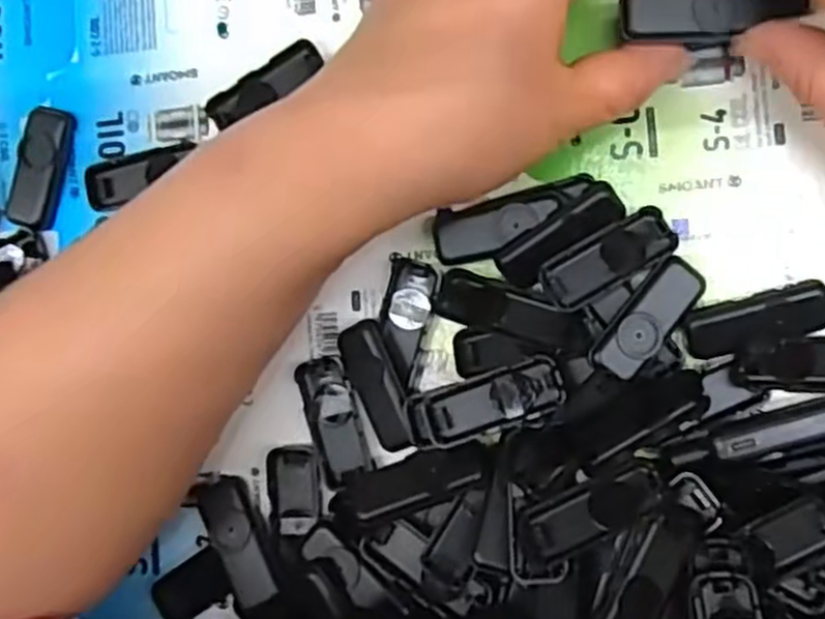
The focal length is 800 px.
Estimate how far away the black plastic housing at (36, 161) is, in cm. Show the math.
Endpoints: (56, 108), (26, 229)
Physical span ≈ 4.7 cm
Apparent span = sqrt((56 - 26)^2 + (229 - 108)^2) = 125 px
Depth = focal length * physical span / apparent span = 800 * 4.7 / 125 = 30.1 cm
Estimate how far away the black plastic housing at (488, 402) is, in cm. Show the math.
Endpoints: (412, 426), (561, 379)
Physical span ≈ 5.1 cm
Apparent span = sqrt((561 - 412)^2 + (426 - 379)^2) = 156 px
Depth = focal length * physical span / apparent span = 800 * 5.1 / 156 = 26.2 cm
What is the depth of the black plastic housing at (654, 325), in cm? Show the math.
Endpoints: (689, 264), (607, 371)
Physical span ≈ 4.4 cm
Apparent span = sqrt((689 - 607)^2 + (371 - 264)^2) = 135 px
Depth = focal length * physical span / apparent span = 800 * 4.4 / 135 = 26.1 cm
